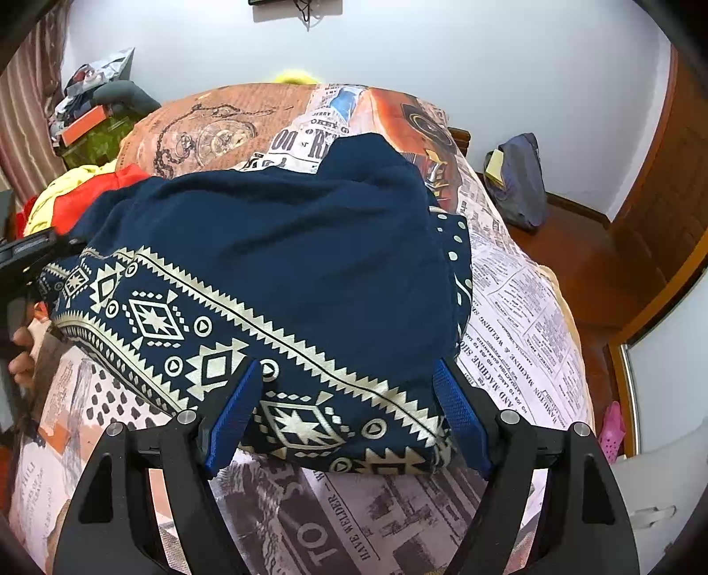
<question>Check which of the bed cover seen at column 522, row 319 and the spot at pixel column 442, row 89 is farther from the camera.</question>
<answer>spot at pixel column 442, row 89</answer>
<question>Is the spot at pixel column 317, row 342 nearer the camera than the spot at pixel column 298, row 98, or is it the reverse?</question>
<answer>spot at pixel column 317, row 342</answer>
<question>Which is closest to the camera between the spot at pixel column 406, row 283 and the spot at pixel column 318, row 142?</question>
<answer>spot at pixel column 406, row 283</answer>
